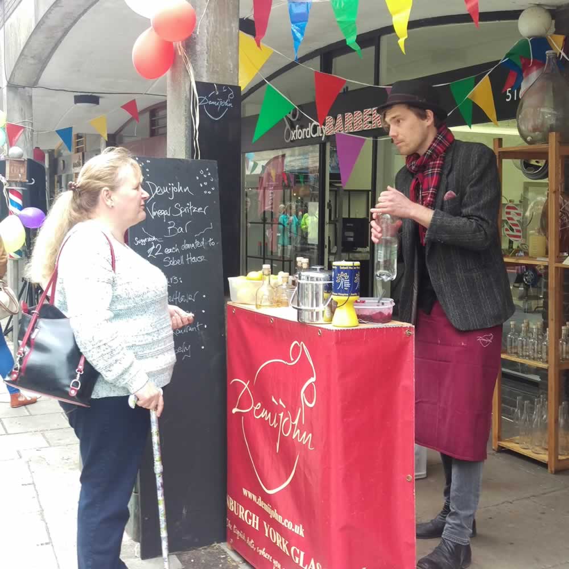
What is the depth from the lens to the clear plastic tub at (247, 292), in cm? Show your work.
Edges: (228, 283), (262, 283)
True span across the line of sight: about 15.5 cm
Span in pixels = 262 - 228 = 34 px
Focal length: about 690 px
Depth = focal length * true span / span in pixels = 690 * 15.5 / 34 = 314.6 cm
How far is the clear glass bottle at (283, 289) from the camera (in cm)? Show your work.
Edges: (282, 271), (281, 307)
True span across the line of sight: about 15.9 cm
Span in pixels = sqrt((282 - 281)^2 + (307 - 271)^2) = 36 px
Depth = focal length * true span / span in pixels = 690 * 15.9 / 36 = 304.8 cm
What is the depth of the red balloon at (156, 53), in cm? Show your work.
Edges: (150, 27), (150, 80)
True span across the line of sight: about 28.0 cm
Span in pixels = 80 - 27 = 53 px
Depth = focal length * true span / span in pixels = 690 * 28.0 / 53 = 364.5 cm
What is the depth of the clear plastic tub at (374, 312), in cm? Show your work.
Edges: (354, 305), (394, 305)
True span across the line of sight: about 14.9 cm
Span in pixels = 394 - 354 = 40 px
Depth = focal length * true span / span in pixels = 690 * 14.9 / 40 = 257.0 cm
